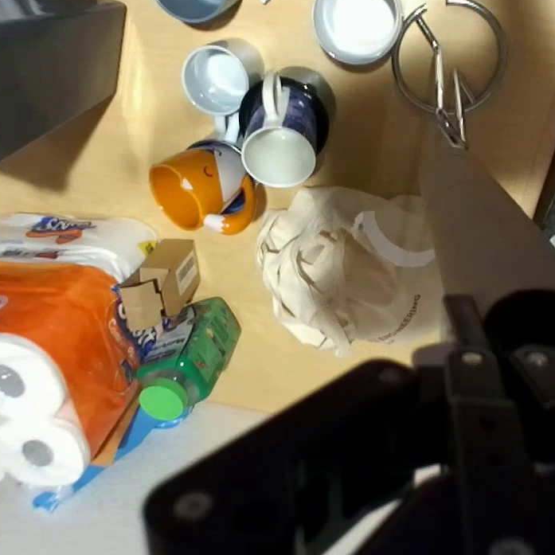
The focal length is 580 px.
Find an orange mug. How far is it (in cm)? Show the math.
Pixel: (201, 179)
Edge pixels: (186, 149), (220, 232)
Span in the image = √((220 - 186)² + (232 - 149)²) = 90 px
Physical span ≈ 10.0 cm
Depth = focal length × physical span / span in the image = 580 × 10.0 / 90 = 64.4 cm
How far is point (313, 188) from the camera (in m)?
0.791
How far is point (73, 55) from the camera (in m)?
0.626
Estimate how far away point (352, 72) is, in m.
0.718
